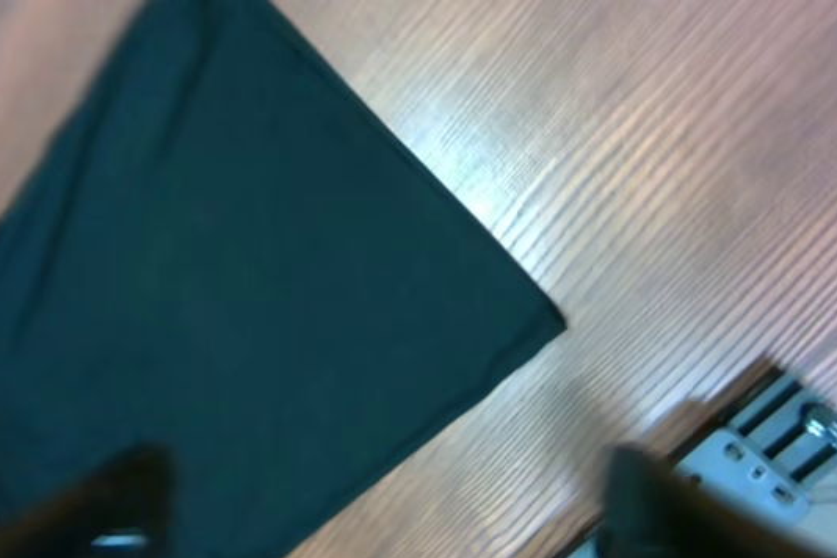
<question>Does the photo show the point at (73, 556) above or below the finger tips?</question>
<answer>below</answer>
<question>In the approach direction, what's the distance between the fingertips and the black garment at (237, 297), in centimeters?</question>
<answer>34.4</answer>
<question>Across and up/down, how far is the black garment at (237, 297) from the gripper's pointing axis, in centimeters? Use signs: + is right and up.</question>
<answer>[-14.0, -13.6]</answer>
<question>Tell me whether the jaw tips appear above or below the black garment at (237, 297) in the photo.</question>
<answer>below</answer>
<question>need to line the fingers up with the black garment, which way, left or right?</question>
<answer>left</answer>
